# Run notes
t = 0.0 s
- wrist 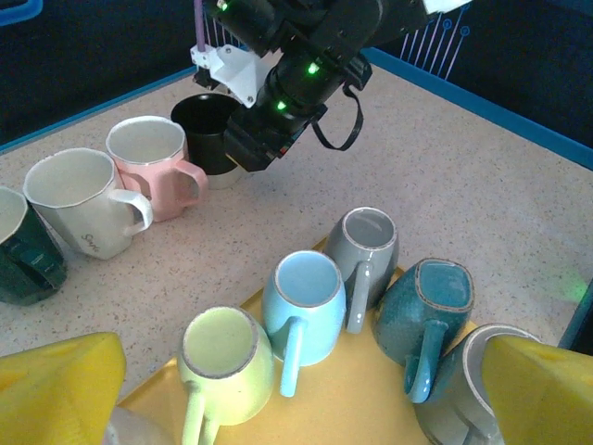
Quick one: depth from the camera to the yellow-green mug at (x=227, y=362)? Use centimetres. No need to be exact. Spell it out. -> twenty-six centimetres
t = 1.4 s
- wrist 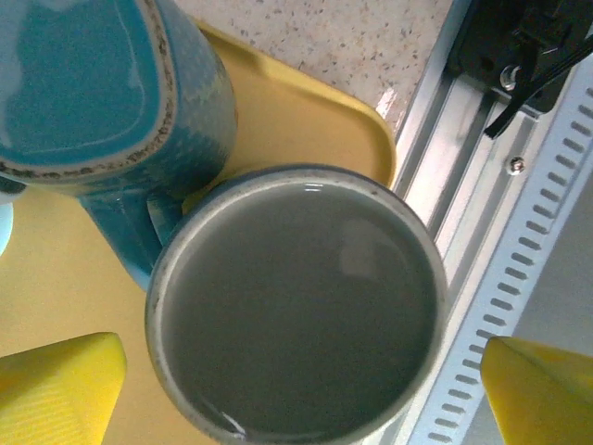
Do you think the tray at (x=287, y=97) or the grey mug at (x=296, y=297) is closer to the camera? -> the grey mug
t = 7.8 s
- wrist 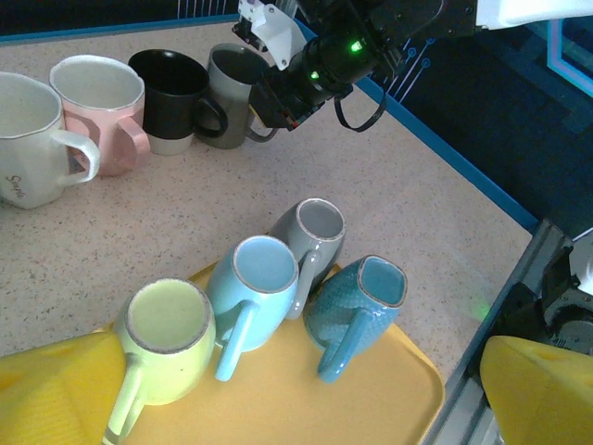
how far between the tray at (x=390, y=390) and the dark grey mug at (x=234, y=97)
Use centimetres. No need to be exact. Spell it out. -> thirty-eight centimetres
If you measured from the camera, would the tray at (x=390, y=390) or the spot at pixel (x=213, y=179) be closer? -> the tray at (x=390, y=390)
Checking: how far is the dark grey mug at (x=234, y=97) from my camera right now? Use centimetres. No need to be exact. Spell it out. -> forty-four centimetres
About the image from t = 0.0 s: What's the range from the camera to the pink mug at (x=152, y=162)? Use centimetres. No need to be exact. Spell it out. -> thirty-seven centimetres
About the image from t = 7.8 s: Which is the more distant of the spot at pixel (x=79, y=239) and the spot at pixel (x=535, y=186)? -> the spot at pixel (x=535, y=186)
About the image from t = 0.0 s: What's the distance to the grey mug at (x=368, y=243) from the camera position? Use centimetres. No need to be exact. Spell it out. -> thirty-three centimetres
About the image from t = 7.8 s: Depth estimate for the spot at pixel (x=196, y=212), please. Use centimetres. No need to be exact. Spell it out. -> forty-three centimetres
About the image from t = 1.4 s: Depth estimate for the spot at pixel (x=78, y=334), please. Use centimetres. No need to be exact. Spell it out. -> nineteen centimetres
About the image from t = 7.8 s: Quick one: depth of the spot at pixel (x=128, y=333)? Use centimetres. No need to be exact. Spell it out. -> twenty-three centimetres
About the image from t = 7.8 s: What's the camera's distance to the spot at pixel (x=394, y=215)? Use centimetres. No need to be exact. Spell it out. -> fifty-five centimetres
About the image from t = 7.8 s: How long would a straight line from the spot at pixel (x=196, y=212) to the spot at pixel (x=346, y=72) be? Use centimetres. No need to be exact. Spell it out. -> twenty-three centimetres
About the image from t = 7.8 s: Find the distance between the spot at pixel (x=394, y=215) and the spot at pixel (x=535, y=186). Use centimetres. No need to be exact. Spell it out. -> thirty-two centimetres
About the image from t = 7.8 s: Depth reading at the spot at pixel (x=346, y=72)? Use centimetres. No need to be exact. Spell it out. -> thirty-three centimetres
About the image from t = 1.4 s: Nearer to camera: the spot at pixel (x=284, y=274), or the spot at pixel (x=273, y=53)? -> the spot at pixel (x=284, y=274)
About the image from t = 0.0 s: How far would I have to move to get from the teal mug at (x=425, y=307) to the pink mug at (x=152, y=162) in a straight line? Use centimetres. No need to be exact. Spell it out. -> thirty centimetres
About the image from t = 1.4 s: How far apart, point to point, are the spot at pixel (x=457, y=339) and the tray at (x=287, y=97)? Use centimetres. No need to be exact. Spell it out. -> eighteen centimetres
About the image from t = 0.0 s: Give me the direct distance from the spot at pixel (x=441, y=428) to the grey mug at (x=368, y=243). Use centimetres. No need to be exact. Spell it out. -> sixteen centimetres
